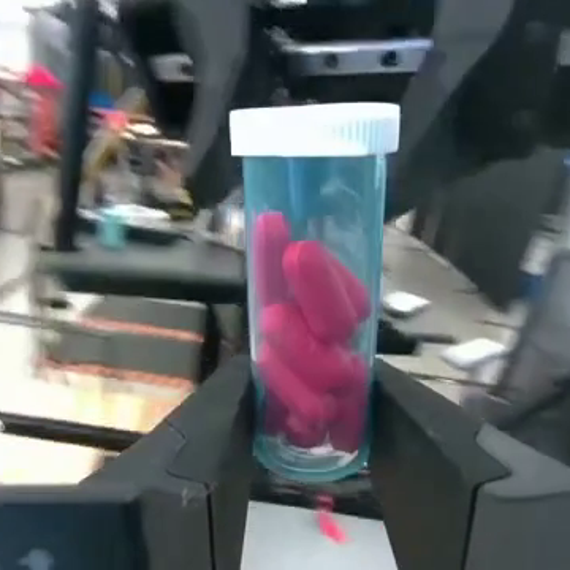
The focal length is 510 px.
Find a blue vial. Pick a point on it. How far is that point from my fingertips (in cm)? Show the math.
Where the fingertips would meet: pixel (308, 379), depth ~ 11.0 cm
Blue vial: pixel (314, 149), depth ~ 7.2 cm
Forward = object depth - fingertip depth = 7.2 - 11.0 = -3.8 cm
Right of the fingertips ~ -0.3 cm
Down from the fingertips ~ -3.9 cm
Distance = sqrt(forward**2 + right**2 + down**2) = sqrt((-3.8)**2 + (-0.3)**2 + (-3.9)**2) = 5.5 cm
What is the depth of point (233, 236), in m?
1.039
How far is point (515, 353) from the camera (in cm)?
179.3
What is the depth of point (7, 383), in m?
0.715
